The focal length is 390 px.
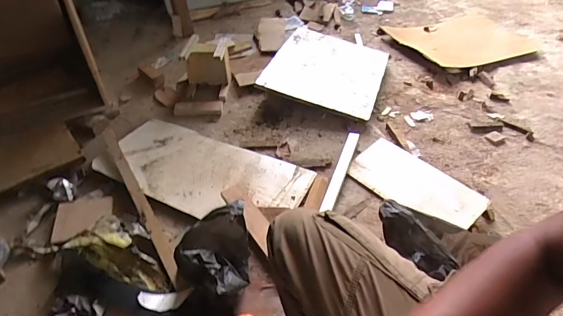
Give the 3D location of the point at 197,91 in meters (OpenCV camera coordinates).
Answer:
(-0.288, -0.227, 1.316)

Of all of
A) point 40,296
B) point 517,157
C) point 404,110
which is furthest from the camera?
point 404,110

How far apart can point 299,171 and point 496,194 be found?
546 millimetres

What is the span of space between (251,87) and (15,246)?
803 mm

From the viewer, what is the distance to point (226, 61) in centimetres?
128.7

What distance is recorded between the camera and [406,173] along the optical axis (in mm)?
1052

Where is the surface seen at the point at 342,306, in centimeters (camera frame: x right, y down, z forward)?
(7.6, 18.3, 47.6)

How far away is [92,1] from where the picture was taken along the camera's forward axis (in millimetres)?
1596

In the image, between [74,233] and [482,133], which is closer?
[74,233]

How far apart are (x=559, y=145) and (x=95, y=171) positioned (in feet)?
4.517

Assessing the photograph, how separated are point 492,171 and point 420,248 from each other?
627mm

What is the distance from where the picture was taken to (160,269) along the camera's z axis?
2.713 feet

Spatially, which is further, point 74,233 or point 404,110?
point 404,110

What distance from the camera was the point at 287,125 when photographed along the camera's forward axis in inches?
46.73

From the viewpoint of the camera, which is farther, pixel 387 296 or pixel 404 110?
pixel 404 110

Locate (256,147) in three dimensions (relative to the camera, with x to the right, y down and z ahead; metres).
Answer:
(-0.073, -0.032, 1.122)

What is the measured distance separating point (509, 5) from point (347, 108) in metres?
1.418

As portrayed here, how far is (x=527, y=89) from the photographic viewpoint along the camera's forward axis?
1471 millimetres

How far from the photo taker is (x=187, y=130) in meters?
1.156

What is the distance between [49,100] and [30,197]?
363mm

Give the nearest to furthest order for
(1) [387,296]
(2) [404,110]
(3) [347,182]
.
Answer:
(1) [387,296] < (3) [347,182] < (2) [404,110]

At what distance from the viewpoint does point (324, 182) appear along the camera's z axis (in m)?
1.009

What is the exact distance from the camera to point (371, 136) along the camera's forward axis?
1.143 metres
